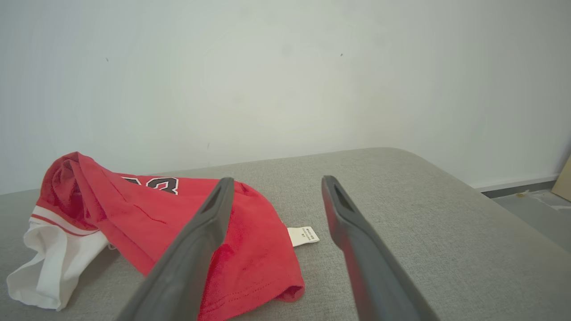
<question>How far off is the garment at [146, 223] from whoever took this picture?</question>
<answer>Maybe 21.6 cm.</answer>
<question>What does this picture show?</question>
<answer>It shows a gripper's two dark fingers over a grey surface where a rumpled red and white piece of clothing is lying.</answer>
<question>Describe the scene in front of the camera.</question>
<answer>A crumpled red garment with white parts and dark lettering or numbering lies on a grey surface, with a small white tag sticking out from it. Two dark gripper fingers reach in from the bottom of the view. Behind the surface is a plain pale wall.</answer>
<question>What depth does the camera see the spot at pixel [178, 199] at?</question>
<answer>Roughly 25.7 cm.</answer>
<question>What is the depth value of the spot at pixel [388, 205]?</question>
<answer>Close to 30.3 cm.</answer>
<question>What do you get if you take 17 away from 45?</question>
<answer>28</answer>
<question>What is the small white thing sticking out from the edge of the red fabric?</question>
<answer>It is a tag or label with some small print on it.</answer>
